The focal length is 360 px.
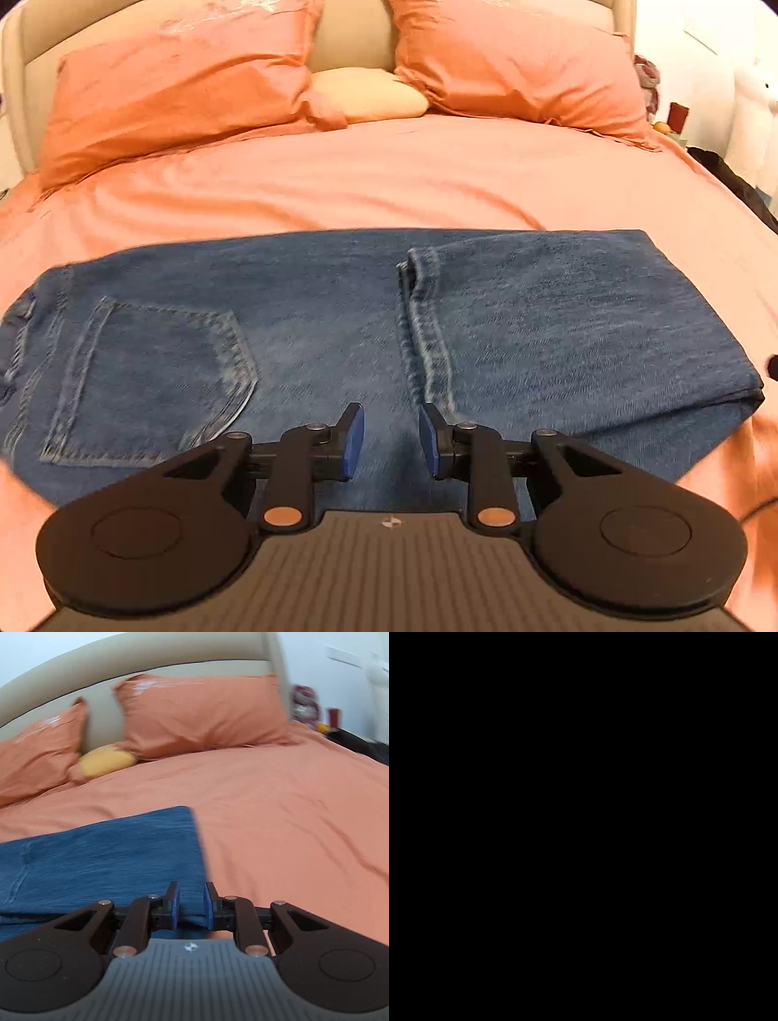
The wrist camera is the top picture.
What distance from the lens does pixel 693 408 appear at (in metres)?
0.18

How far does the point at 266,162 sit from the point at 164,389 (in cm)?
36.1

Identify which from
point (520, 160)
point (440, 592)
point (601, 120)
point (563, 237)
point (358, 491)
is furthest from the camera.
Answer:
point (601, 120)

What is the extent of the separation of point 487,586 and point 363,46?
2.982 ft

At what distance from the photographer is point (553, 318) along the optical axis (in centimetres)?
22.5

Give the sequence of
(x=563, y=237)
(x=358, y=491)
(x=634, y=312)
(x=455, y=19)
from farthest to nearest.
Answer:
(x=455, y=19)
(x=563, y=237)
(x=634, y=312)
(x=358, y=491)

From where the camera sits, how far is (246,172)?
415mm

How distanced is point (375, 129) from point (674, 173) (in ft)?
2.08

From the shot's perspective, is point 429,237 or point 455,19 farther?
point 455,19

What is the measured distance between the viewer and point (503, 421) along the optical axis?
0.585 feet

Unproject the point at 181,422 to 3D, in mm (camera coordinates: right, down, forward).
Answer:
(-118, 54, 176)

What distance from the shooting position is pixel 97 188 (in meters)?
0.44

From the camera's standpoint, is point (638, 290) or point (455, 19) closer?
point (638, 290)

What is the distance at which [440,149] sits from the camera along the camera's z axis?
46.0 centimetres

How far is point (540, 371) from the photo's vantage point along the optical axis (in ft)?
0.65

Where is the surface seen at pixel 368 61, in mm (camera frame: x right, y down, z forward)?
(-48, -604, 672)

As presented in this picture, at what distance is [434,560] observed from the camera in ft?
0.17

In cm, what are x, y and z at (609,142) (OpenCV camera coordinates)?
(47.6, -39.9, 60.8)

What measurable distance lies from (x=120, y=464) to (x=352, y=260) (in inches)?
8.26

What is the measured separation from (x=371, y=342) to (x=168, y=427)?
133mm

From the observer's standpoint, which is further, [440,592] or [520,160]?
[520,160]

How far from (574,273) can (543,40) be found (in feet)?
2.16

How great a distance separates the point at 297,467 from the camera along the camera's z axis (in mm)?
79
